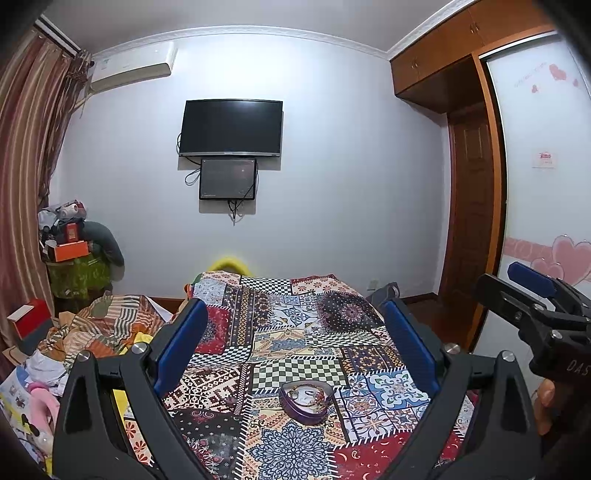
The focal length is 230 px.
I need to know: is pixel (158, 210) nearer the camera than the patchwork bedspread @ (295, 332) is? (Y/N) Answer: N.
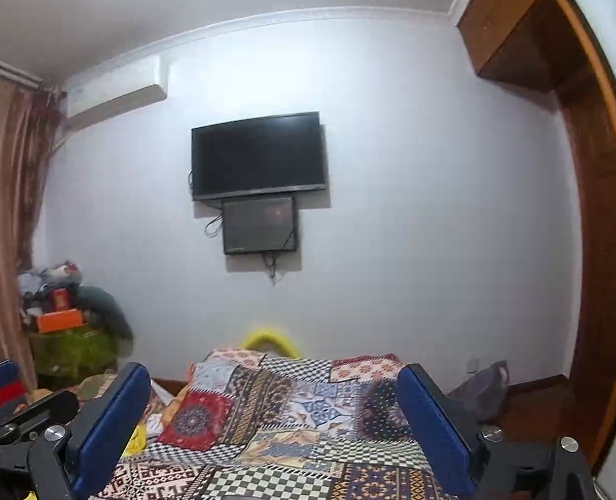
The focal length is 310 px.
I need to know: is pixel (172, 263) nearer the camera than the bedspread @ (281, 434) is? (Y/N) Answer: N.
